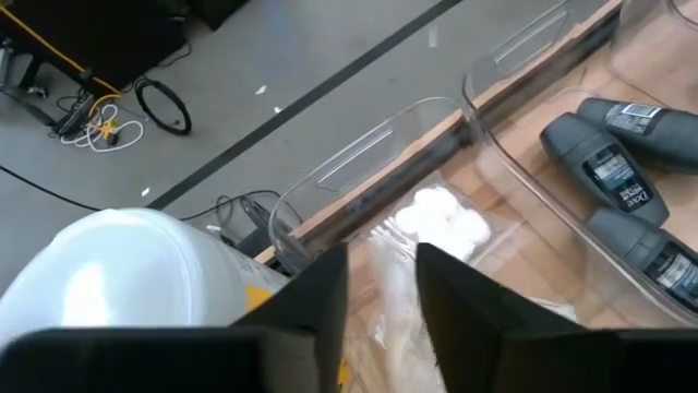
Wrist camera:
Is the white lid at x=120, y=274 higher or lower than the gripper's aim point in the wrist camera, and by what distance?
About 1.7 centimeters down.
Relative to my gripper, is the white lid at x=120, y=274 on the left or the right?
The answer is left.
